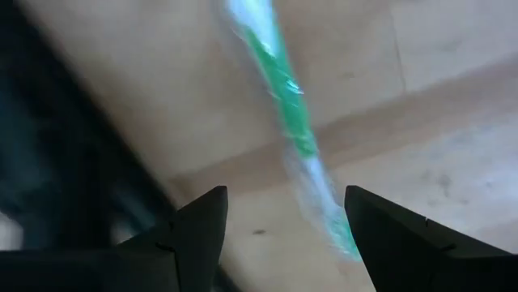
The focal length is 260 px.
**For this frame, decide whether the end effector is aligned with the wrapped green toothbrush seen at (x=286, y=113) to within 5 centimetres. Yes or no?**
yes

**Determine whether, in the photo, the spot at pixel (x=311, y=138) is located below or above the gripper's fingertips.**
above

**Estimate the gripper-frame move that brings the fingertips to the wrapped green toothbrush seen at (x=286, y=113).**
0.2 centimetres to the right / 2.9 centimetres up / 2.2 centimetres forward

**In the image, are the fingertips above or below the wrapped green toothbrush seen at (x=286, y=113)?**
below

